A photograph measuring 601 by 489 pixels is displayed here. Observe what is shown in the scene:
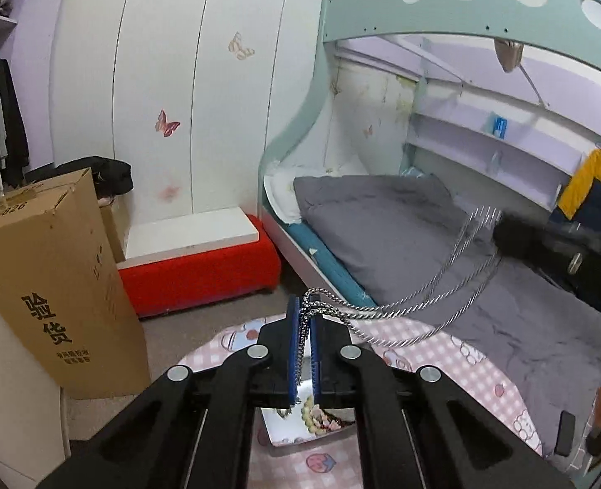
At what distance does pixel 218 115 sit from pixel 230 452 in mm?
1293

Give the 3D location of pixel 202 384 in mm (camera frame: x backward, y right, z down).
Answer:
(-69, -31, 45)

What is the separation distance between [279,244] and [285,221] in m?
0.131

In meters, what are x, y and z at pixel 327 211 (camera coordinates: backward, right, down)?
(-1.143, 0.123, -0.146)

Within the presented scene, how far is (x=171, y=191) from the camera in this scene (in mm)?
1168

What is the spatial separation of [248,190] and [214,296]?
23.55 inches

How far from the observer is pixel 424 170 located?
1.743 metres

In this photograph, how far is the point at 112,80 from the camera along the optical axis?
0.729 meters

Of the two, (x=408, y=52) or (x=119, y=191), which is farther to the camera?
(x=408, y=52)

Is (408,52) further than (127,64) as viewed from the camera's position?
Yes

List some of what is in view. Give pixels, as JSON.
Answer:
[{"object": "silver chain necklace", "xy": [406, 305]}]

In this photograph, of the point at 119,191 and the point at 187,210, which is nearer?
the point at 119,191

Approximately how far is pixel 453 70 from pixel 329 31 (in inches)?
30.10

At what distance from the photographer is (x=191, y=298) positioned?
1114 mm

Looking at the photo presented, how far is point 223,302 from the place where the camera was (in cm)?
128.9

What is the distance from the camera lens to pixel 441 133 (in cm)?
147.7

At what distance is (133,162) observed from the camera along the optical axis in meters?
0.990

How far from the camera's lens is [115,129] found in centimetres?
86.2
